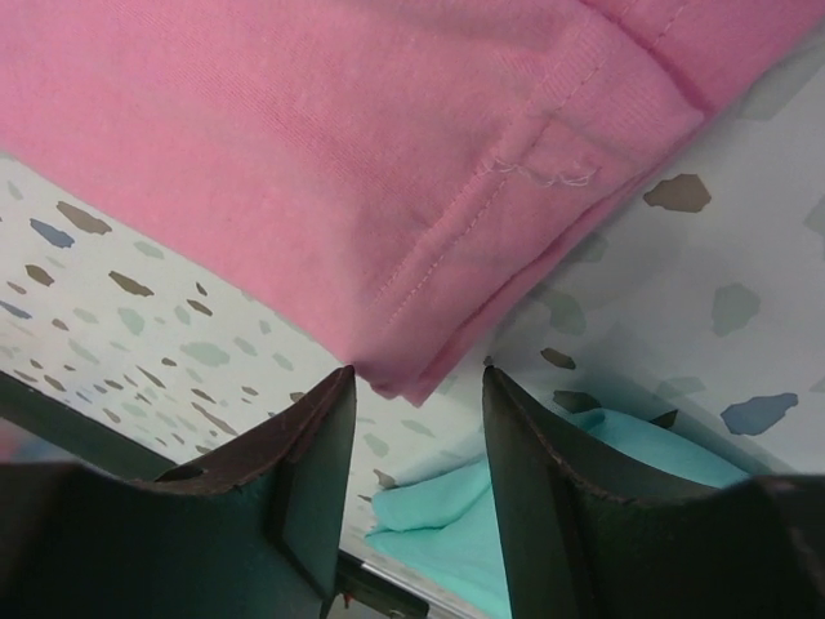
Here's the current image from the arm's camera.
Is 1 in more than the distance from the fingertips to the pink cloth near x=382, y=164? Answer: no
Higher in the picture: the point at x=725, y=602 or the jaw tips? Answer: the jaw tips
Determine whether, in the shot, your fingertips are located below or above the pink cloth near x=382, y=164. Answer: below
